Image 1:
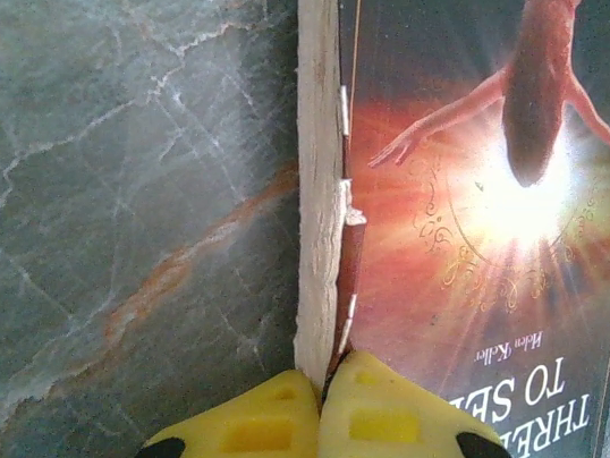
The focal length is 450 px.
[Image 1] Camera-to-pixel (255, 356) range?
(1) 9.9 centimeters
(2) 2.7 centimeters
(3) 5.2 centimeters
(1)
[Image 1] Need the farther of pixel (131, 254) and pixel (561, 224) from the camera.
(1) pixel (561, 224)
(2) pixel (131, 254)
(1)
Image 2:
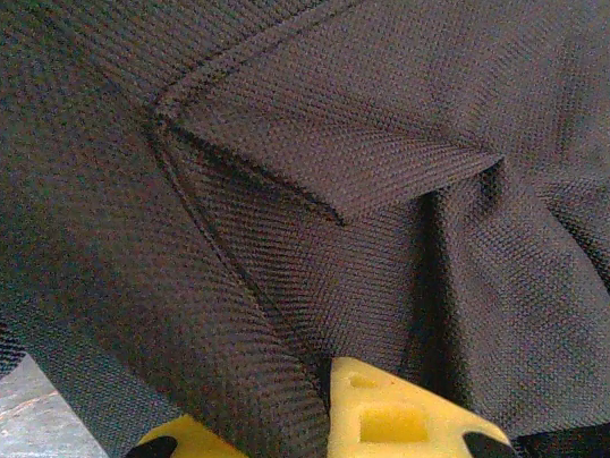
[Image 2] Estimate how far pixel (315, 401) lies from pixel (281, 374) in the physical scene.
0.7 centimeters
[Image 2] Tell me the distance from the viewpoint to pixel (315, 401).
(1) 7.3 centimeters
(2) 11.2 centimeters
(1)
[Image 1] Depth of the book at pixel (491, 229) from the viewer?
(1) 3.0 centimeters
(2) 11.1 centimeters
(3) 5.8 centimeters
(2)
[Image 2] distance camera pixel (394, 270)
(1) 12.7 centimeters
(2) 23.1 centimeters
(1)
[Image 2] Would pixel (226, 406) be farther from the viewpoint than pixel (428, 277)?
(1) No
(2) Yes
(1)
